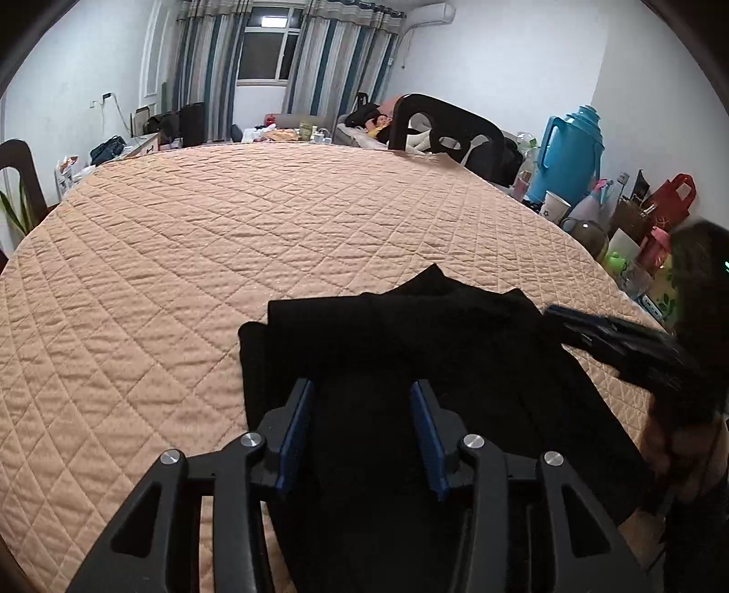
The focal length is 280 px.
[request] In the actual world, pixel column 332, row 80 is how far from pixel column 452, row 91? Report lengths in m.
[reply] It comes to 1.709 metres.
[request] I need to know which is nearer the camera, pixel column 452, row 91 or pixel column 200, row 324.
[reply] It looks like pixel column 200, row 324 is nearer.
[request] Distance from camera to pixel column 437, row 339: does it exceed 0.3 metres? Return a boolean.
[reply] False
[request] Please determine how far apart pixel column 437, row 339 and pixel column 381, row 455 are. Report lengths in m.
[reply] They're about 0.075 metres apart.
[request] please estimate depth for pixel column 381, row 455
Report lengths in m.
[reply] It's roughly 0.117 metres from the lens.
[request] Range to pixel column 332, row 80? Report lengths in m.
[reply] Pixel column 332, row 80 sits about 2.839 metres away.
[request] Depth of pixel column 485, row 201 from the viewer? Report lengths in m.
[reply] Depth: 0.464 metres.
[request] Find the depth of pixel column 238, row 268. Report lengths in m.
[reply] Depth: 0.194 metres.
